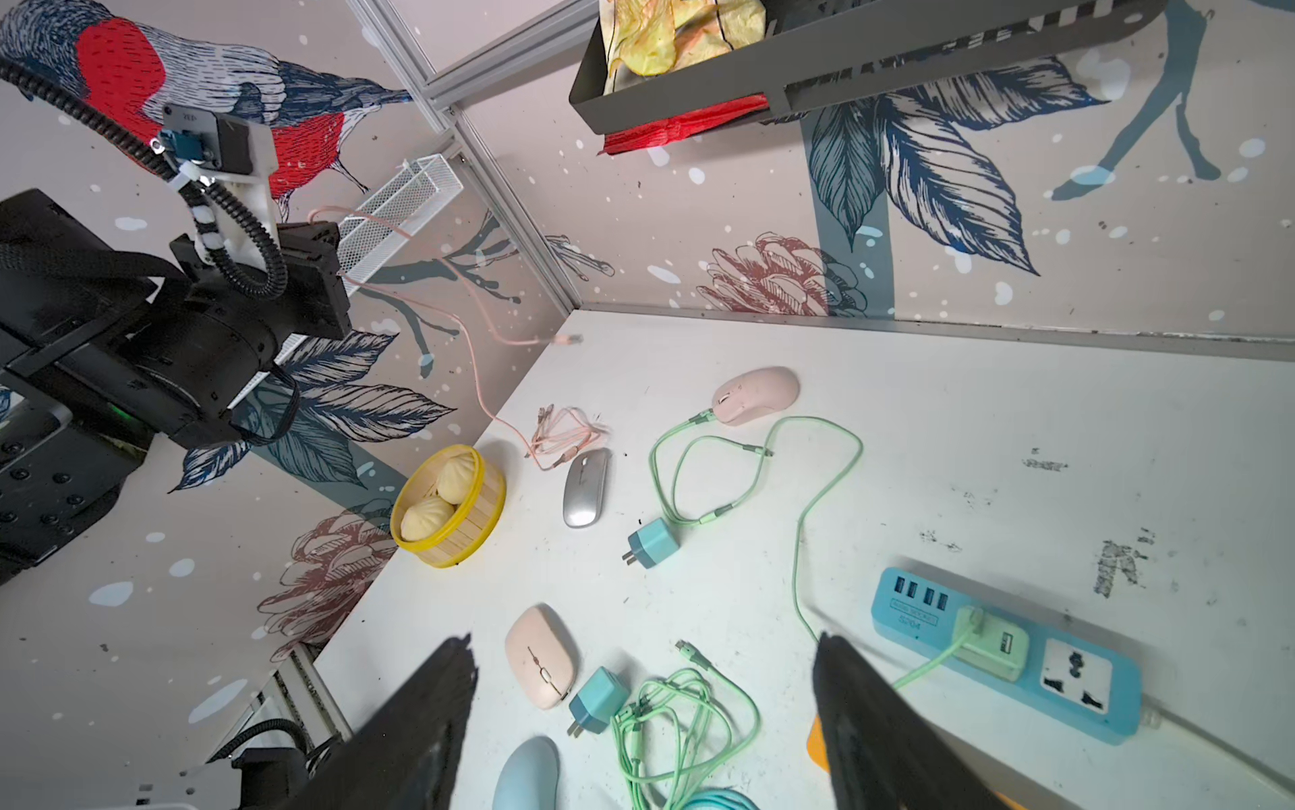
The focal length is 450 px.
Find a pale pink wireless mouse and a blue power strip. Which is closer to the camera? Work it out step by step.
Pale pink wireless mouse: pixel (762, 392), depth ≈ 57.2 cm
Blue power strip: pixel (1081, 682), depth ≈ 30.9 cm
Depths: 30.9 < 57.2
Closer to the camera: blue power strip
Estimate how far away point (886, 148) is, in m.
0.480
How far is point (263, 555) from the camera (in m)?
0.660
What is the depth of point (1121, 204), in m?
0.412
